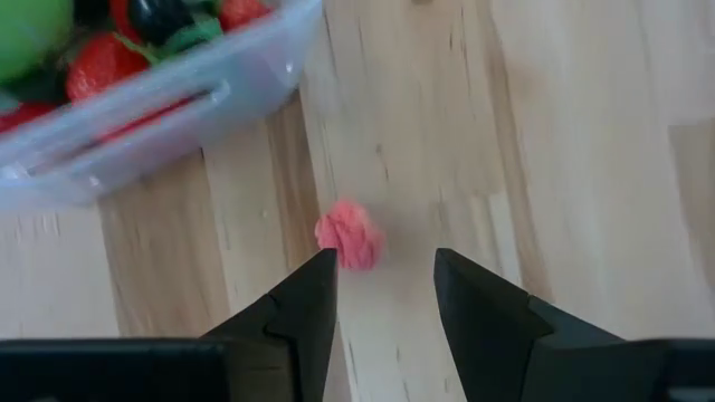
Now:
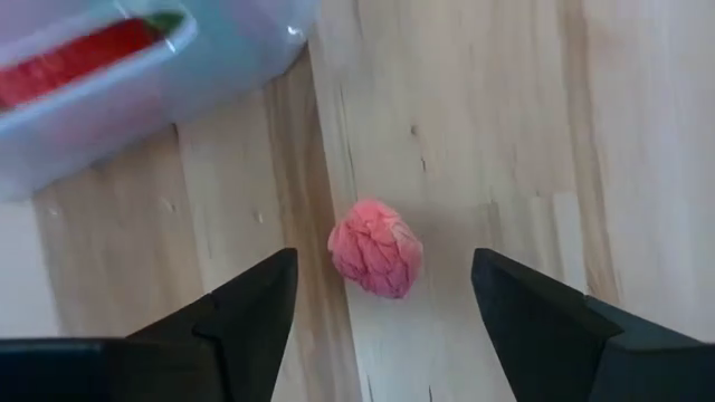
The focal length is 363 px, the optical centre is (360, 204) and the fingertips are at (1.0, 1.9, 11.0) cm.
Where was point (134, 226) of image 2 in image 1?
[172, 224]
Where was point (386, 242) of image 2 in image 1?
[356, 228]
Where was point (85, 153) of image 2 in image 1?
[139, 169]
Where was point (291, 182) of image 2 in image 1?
[286, 186]
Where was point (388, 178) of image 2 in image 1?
[359, 183]
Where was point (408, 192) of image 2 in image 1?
[374, 193]
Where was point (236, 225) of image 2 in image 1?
[246, 221]
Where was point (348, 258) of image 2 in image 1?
[329, 241]
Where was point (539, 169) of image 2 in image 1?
[476, 176]
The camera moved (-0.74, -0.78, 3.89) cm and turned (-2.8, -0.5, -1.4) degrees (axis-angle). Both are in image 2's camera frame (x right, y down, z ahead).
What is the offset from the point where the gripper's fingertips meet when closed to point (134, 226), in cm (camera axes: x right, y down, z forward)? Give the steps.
Same point in image 1: (172, 224)
Lens distortion: small
Corrected for the turn = (172, 224) rotated by (2.8, 0.5, 1.4) degrees = (176, 202)
Parallax in x = 176 - 134 = 42 px
Pixels from centre = 176 - 360 = -184 px
Depth = (focal length · move right - pixels from centre · move ahead) / parallax = (363 · (-0.74) - (-184) · 3.89) / 42 = (-268.62 - (-715.76)) / 42 = 447.14 / 42 = 10.6 cm
Right of the camera = (x - centre x) · depth / focal length = (134 - 360) · 10.6 / 363 = -6.6 cm
Down from the camera = (y - centre y) · depth / focal length = (226 - 204) · 10.6 / 363 = 0.6 cm
Offset = (right, down, depth) - fingertips = (-6.6, 0.6, 10.6) - (1.0, 1.9, 11.0) = (-7.6, -1.3, -0.4) cm
Would closing now pinch that exact spot? no
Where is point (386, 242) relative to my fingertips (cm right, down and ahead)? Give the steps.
Same point in image 1: (356, 228)
Lens distortion: small
Corrected for the turn = (356, 228) rotated by (2.8, 0.5, 1.4) degrees = (359, 210)
Parallax in y = 210 - 242 = -32 px
Pixels from centre = 210 - 204 = 6 px
Depth = (focal length · move down - pixels from centre · move ahead) / parallax = (363 · (-0.78) - 6 · 3.89) / (-32) = (-283.14 - 23.34) / (-32) = -306.48 / (-32) = 9.6 cm
Right of the camera = (x - centre x) · depth / focal length = (386 - 360) · 9.6 / 363 = 0.7 cm
Down from the camera = (y - centre y) · depth / focal length = (242 - 204) · 9.6 / 363 = 1.0 cm
Offset = (right, down, depth) - fingertips = (0.7, 1.0, 9.6) - (1.0, 1.9, 11.0) = (-0.3, -0.9, -1.4) cm
Would closing now pinch that exact spot? maybe
